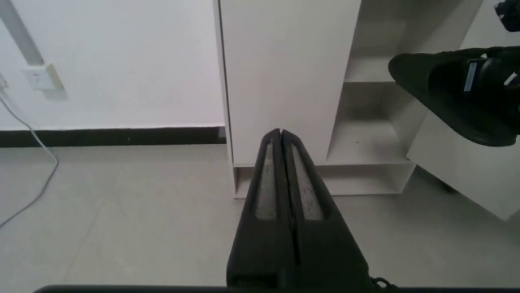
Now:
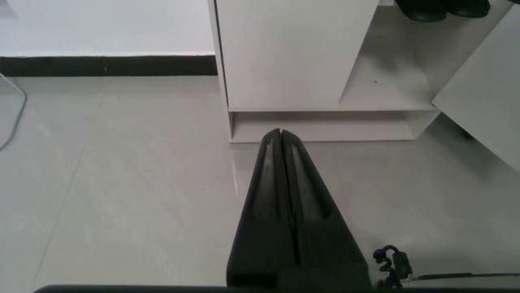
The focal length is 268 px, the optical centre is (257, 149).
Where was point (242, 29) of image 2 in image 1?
[244, 101]
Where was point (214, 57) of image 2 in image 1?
[221, 128]
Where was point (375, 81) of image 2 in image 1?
[357, 142]
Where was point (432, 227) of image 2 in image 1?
[427, 273]
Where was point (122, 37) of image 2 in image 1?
[146, 113]
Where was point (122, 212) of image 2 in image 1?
[132, 262]
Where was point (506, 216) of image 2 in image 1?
[497, 261]
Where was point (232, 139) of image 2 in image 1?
[236, 195]
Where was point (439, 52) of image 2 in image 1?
[404, 117]
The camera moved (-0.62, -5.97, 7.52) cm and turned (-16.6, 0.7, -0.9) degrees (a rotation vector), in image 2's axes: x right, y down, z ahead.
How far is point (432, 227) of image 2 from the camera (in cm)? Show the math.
In image 1: (427, 273)
Lens distortion: small
Corrected for the turn = (427, 273) rotated by (16.6, -0.7, 0.9) degrees = (407, 190)
Parallax in y = 190 - 227 = -37 px
Pixels from centre = 190 - 149 = 41 px
Depth = (focal length × move down - pixels from centre × move ahead) / parallax = (268 × (-5.97) - 41 × 7.52) / (-37) = (-1599.96 - 308.32) / (-37) = -1908.28 / (-37) = 51.6 cm
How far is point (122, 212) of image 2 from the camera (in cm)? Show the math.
In image 1: (132, 262)
Lens distortion: small
Corrected for the turn = (132, 262) rotated by (16.6, -0.7, 0.9) degrees = (136, 177)
Parallax in y = 177 - 212 = -35 px
Pixels from centre = 177 - 149 = 28 px
Depth = (focal length × move down - pixels from centre × move ahead) / parallax = (268 × (-5.97) - 28 × 7.52) / (-35) = (-1599.96 - 210.56) / (-35) = -1810.52 / (-35) = 51.7 cm
